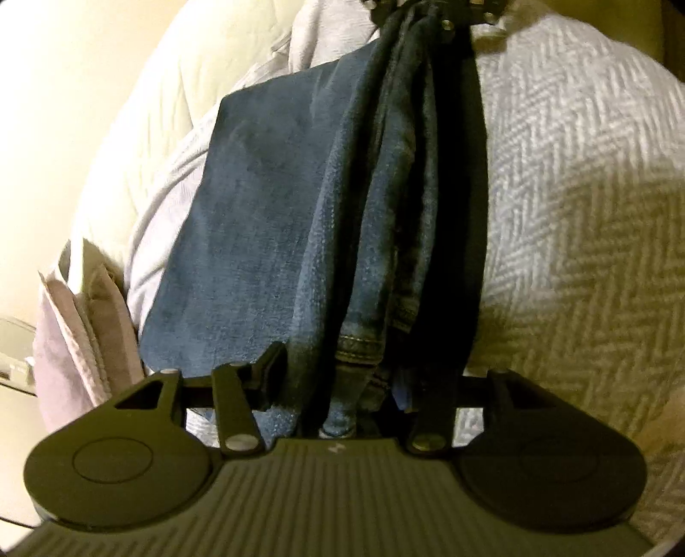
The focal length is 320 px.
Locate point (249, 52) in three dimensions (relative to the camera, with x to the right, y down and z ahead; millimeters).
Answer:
(-118, -292, 313)

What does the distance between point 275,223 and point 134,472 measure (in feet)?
0.490

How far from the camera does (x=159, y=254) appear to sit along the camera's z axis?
0.398m

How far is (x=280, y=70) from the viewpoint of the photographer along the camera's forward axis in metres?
0.304

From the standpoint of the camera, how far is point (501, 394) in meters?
0.076

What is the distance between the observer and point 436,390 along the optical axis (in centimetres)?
8.4

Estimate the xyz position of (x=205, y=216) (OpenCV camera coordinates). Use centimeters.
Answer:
(-9.9, -4.8, 21.1)

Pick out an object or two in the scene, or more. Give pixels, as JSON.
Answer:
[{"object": "herringbone blanket", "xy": [578, 180]}]

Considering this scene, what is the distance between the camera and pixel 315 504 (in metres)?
0.046

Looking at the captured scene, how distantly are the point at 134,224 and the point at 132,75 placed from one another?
0.259 metres

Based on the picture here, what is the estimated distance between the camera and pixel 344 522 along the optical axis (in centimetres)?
4.2

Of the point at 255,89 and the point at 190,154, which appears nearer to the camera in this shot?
the point at 255,89

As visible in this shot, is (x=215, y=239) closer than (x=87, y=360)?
Yes

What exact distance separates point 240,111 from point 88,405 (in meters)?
0.495

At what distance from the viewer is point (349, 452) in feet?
0.199

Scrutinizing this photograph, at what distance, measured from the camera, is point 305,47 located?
275 millimetres

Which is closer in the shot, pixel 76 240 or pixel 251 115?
pixel 251 115

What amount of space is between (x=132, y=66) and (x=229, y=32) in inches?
7.73
